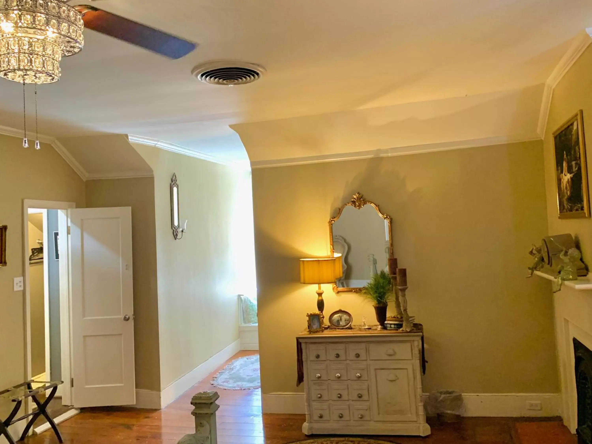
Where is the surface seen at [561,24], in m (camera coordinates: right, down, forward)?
(1.28, -0.95, 2.31)

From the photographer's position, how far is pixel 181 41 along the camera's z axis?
6.57ft

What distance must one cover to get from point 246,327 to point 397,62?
4785 mm

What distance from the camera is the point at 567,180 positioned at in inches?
121

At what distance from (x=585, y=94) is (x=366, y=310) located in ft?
7.80

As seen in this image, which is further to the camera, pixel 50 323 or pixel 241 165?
pixel 241 165

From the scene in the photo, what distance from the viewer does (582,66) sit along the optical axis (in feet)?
8.77

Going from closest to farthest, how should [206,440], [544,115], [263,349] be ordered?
[206,440] < [544,115] < [263,349]

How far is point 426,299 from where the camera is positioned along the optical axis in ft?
13.5

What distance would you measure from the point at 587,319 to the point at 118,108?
3379mm

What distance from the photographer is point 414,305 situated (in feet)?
13.5

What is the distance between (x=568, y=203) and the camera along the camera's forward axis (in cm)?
311

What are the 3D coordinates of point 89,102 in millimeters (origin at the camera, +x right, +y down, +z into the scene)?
(-1410, -817, 3270)

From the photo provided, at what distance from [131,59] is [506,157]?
3011 millimetres

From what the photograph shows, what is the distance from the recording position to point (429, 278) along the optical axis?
161 inches

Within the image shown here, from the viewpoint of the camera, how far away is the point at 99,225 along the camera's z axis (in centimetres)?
462

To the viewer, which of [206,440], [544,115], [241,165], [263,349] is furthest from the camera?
[241,165]

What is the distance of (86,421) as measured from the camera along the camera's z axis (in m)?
4.37

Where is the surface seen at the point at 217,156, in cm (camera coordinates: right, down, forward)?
(-98, -81, 596)

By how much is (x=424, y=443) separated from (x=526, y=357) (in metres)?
1.15

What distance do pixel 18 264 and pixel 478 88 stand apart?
12.9 feet

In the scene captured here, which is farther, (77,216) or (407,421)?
(77,216)

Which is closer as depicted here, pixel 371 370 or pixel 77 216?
pixel 371 370
